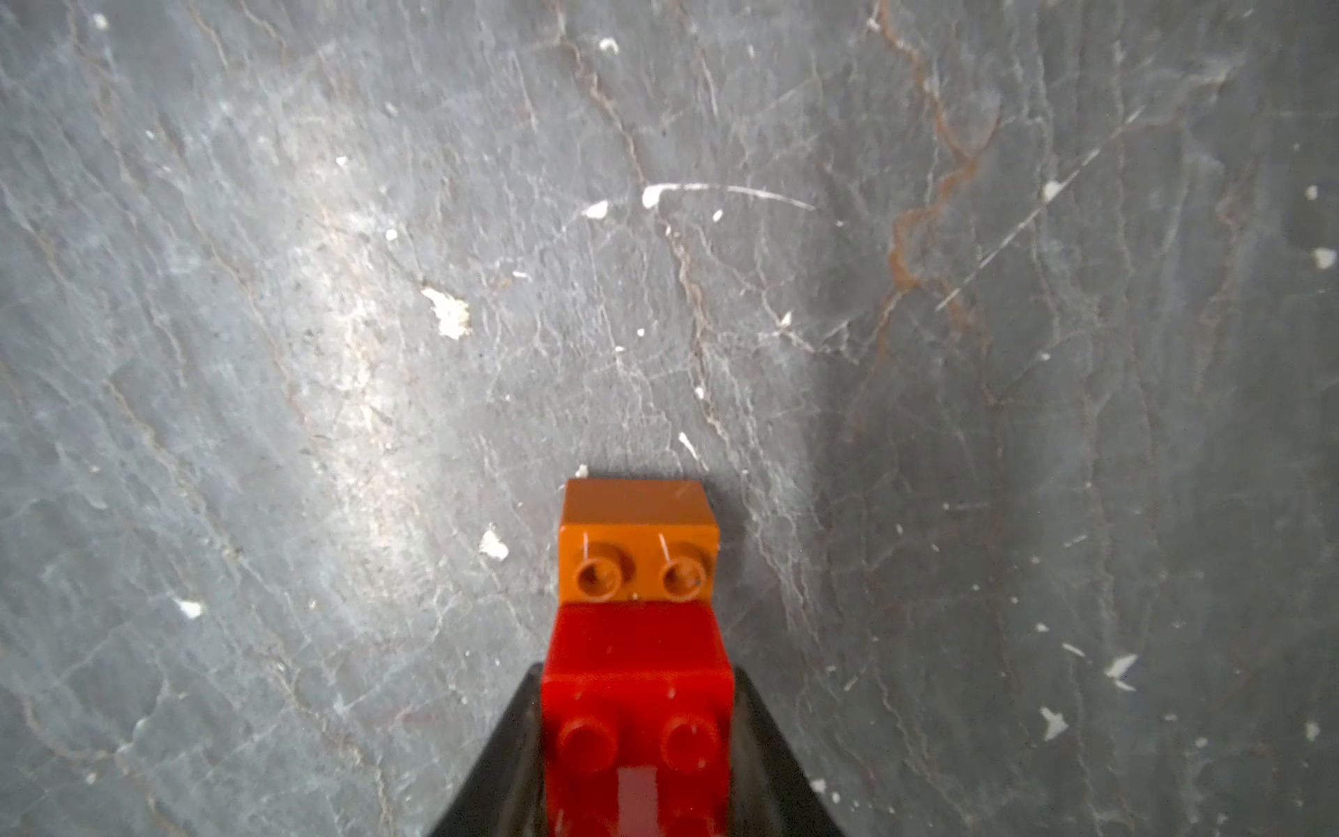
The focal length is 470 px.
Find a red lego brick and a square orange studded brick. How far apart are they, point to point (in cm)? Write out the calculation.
Red lego brick: pixel (639, 678), depth ≈ 7.6 cm
Square orange studded brick: pixel (639, 533), depth ≈ 9.0 cm
Gap across the image ≈ 1.9 cm
Depth gap = 9.0 - 7.6 = 1.4 cm
Straight-line distance = sqrt(gap across the image^2 + depth gap^2) = sqrt(1.9^2 + 1.4^2) = 2.4 cm
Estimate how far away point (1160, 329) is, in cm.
11.7
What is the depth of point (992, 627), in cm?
12.9
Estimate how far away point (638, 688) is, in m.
0.076
